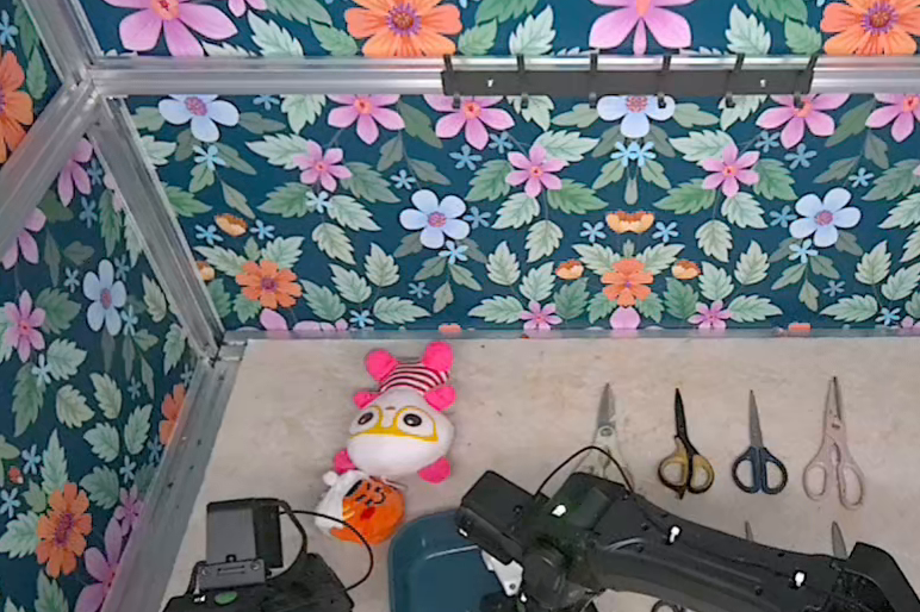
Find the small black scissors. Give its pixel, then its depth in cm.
(759, 468), 108.1 cm
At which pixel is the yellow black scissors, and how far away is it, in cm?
(687, 469), 107.4 cm
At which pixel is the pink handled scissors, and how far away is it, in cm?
(834, 470), 108.6 cm
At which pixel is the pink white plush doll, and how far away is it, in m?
(399, 430), 1.031 m
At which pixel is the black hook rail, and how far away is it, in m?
(522, 82), 0.942 m
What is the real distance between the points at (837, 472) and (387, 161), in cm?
67.0
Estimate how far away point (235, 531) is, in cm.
68.4
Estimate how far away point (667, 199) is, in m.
1.106
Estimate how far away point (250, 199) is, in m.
1.097
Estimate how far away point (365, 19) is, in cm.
91.9
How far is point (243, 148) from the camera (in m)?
1.043
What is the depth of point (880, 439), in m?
1.117
